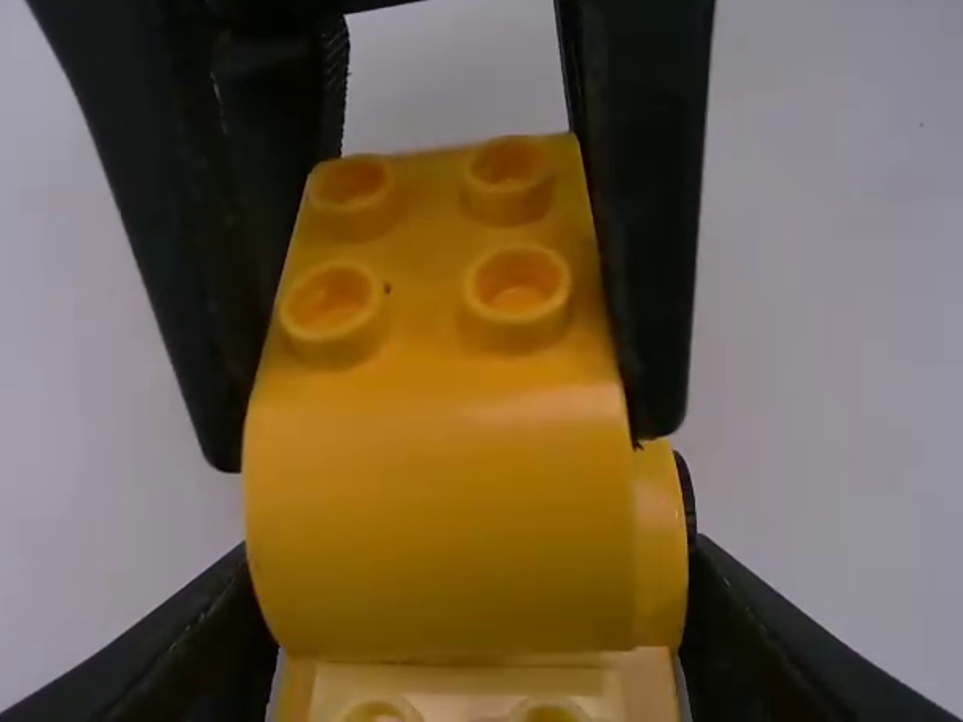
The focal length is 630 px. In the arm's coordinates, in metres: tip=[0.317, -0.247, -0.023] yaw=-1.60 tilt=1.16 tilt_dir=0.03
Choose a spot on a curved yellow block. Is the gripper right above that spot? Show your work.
Curved yellow block: at (437, 499)
Going straight down, the gripper lands at: (469, 571)
Offset right in the image ≈ 0.003 m
Offset up in the image ≈ -0.010 m, ignoring height (the point only appears above the landing spot because of the viewpoint)
Image right, in the arm's axes = (cos(yaw), sin(yaw)) = (cos(-1.60), sin(-1.60)) = (-0.029, -1.000)
Image up, in the arm's axes = (-sin(yaw), cos(yaw)) = (1.000, -0.029)
Move = offset right · image right + offset up · image up = 0.003 · (-0.029, -1.000) + (-0.010) · (1.000, -0.029) = (-0.010, -0.003) m
New position = tip + move = (0.317, -0.247) + (-0.010, -0.003) = (0.307, -0.250) m
Distance to move = √((-0.010)² + (-0.003)²) = 0.010 m
Lined up (within 0.02 m)? 0.010 < 0.02, so yes
